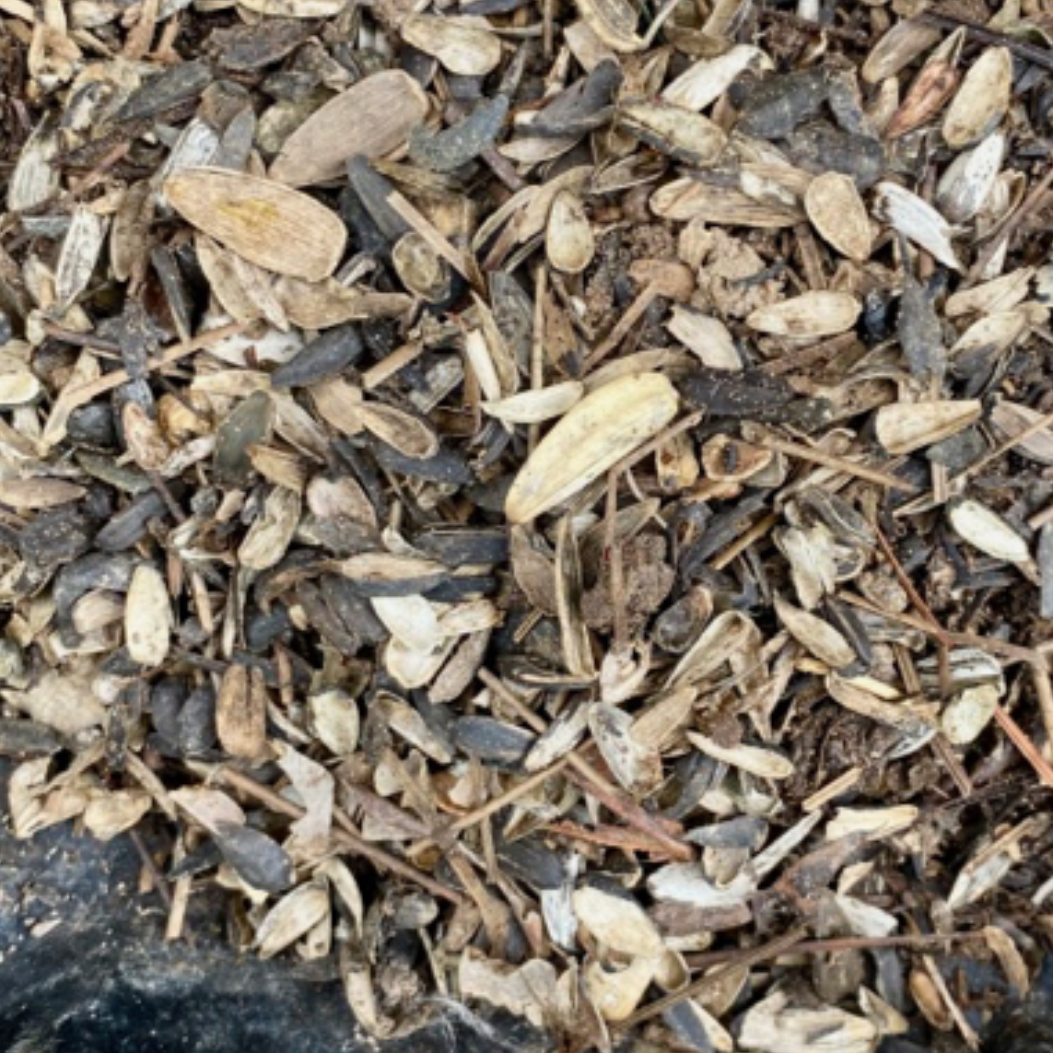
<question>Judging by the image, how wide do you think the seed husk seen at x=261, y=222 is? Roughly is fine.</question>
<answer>That'd be about 8 mm.</answer>
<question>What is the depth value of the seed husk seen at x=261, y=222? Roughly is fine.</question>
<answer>I'd estimate 227 mm.</answer>
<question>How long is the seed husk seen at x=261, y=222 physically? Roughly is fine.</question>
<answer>Best guess, 18 mm.</answer>
